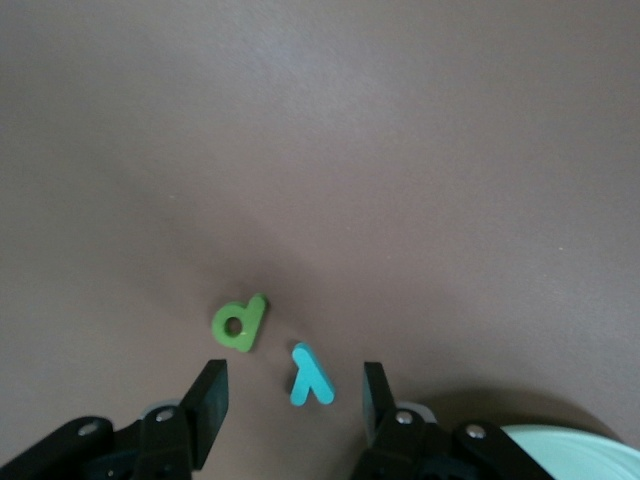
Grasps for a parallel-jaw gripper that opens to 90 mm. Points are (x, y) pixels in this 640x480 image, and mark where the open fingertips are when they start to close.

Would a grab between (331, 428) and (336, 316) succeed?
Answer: No

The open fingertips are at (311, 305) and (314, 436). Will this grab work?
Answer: Yes

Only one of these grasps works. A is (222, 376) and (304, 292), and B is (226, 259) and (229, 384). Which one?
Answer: B

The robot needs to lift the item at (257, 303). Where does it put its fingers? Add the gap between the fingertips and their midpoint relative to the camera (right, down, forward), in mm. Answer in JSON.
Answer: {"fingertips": [[200, 300], [279, 332]], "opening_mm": 47, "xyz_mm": [-45, 41, 212]}

